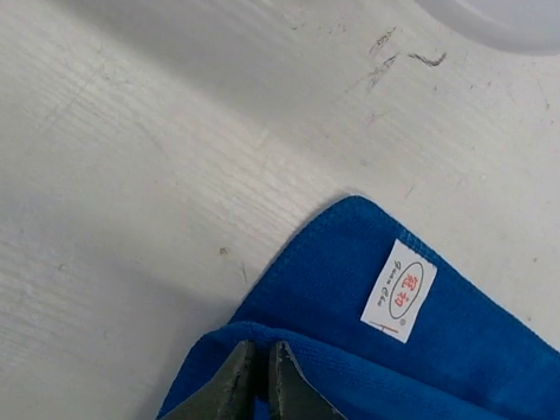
Q: For the blue towel seen at (471, 363), what's the left/right correction for the gripper? Report lengths in inches.
A: right 3.6 inches
Q: Estimate the camera's range to the blue towel seen at (471, 363). Report lengths in inches.
A: approximately 8.2 inches
